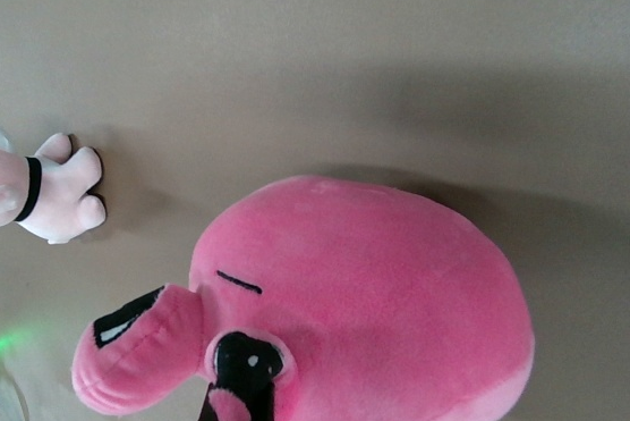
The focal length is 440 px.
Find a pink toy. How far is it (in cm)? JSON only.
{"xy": [389, 306], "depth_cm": 18.6}
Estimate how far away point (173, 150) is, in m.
0.428
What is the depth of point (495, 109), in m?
0.257
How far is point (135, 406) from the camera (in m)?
0.172
